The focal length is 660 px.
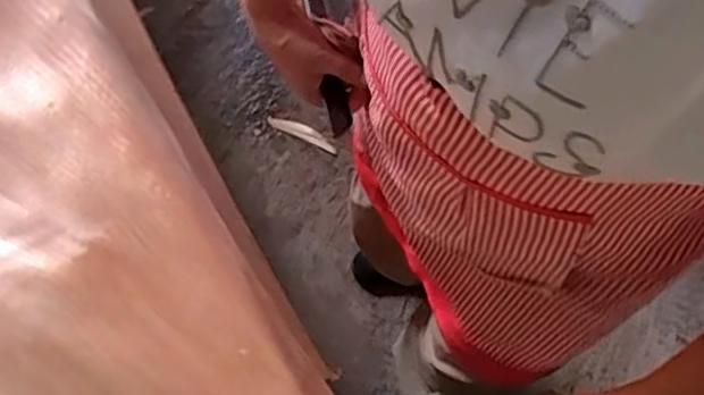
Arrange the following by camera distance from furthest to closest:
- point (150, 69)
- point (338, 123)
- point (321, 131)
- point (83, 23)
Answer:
point (321, 131), point (150, 69), point (83, 23), point (338, 123)

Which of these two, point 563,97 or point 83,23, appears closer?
point 563,97

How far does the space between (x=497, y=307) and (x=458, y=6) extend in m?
0.399

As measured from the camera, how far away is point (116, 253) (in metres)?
0.627

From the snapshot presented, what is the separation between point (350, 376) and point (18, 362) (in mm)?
807

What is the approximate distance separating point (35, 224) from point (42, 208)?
0.017 m

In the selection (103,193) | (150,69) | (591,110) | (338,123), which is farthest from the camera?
(150,69)

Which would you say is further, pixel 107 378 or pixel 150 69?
pixel 150 69

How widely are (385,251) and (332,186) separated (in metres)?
0.487

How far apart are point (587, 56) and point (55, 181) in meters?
0.545

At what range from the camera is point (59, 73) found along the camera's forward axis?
689 millimetres

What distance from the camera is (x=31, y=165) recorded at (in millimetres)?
649

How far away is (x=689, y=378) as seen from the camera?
1.476ft

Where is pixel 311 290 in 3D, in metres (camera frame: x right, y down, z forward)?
(-0.083, 0.190, 1.361)

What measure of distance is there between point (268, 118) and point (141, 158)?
82.5 cm

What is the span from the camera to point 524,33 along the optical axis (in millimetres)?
263

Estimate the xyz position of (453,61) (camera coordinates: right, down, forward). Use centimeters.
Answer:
(4.6, -6.2, 30.1)

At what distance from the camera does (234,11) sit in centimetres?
153.7

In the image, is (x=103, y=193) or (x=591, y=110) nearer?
(x=591, y=110)

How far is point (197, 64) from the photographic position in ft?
4.905

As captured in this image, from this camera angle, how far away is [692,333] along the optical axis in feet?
4.241

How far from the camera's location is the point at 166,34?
1530mm

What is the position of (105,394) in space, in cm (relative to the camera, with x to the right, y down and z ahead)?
(-21.4, 17.0, 57.3)
